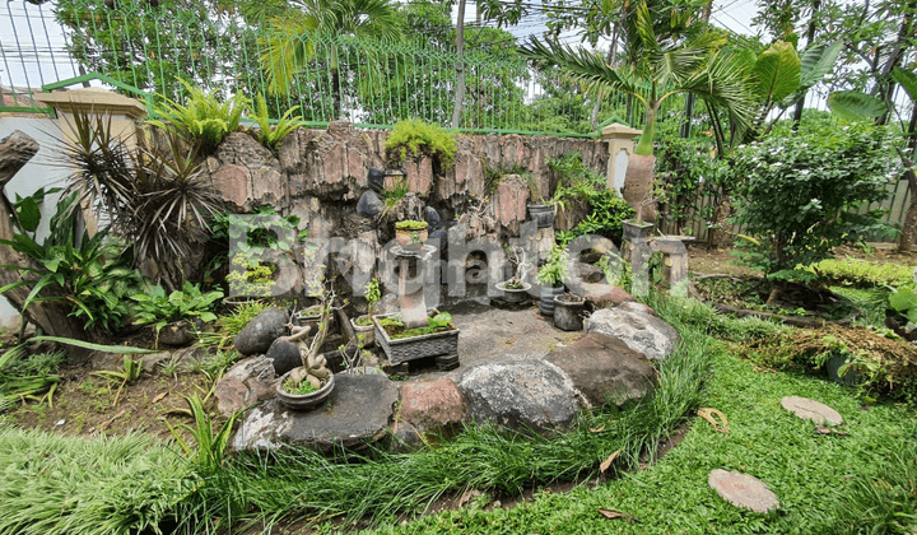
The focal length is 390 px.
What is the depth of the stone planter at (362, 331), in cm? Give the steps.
Edges: (359, 316), (371, 346)
Actual size ≈ 33.9 cm
Size in pixels = sqrt((371 - 359)^2 + (346 - 316)^2) = 32 px
Depth = focal length * actual size / size in pixels = 390 * 33.9 / 32 = 413.2 cm
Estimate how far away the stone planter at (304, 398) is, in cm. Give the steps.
Edges: (275, 387), (334, 388)
Actual size ≈ 39.3 cm
Size in pixels = sqrt((334 - 275)^2 + (388 - 387)^2) = 59 px
Depth = focal length * actual size / size in pixels = 390 * 39.3 / 59 = 259.8 cm
